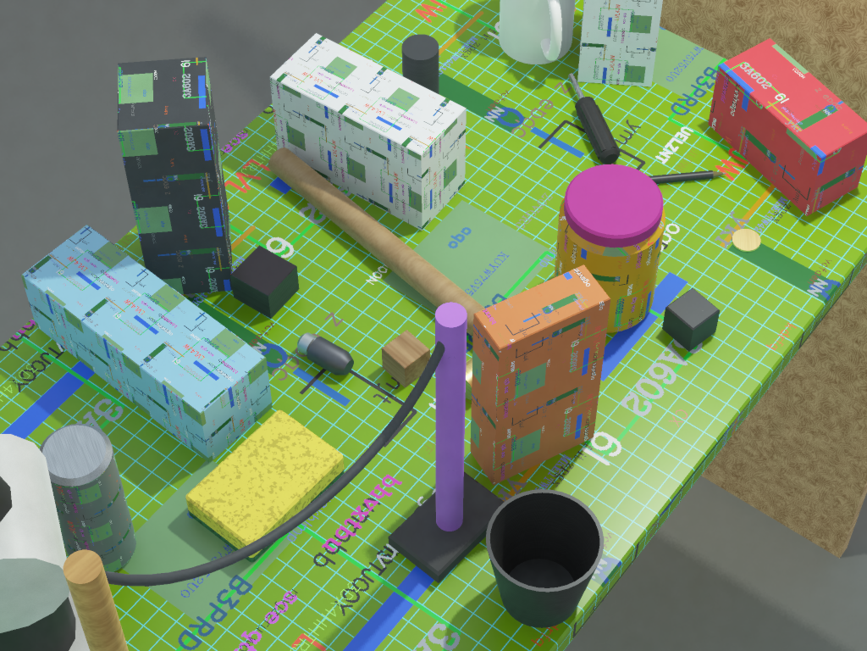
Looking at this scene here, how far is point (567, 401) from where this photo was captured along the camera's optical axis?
1.371m

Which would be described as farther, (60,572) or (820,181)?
(820,181)

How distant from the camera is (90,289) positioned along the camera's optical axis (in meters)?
1.441

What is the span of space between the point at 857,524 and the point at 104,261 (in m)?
1.289

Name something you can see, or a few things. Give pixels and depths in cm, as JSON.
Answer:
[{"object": "cup", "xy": [543, 554], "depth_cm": 136.2}, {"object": "mug", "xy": [536, 29], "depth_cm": 165.6}]

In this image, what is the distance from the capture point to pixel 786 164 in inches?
61.63

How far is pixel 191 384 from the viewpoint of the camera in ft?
4.540

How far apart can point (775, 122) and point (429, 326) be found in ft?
1.148

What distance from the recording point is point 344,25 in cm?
297.0

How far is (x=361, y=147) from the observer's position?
5.036 ft

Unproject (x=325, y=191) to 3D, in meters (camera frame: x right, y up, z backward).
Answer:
(-0.094, 0.117, -1.562)

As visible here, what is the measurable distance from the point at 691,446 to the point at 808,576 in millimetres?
981

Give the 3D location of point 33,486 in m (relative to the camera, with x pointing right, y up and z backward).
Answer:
(-0.262, -0.106, -1.174)

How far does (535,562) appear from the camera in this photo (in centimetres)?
136.3

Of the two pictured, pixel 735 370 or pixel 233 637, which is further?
pixel 735 370

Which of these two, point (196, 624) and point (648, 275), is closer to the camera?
point (196, 624)

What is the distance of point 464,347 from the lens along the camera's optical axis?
3.899 feet

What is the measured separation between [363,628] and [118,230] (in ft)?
4.853
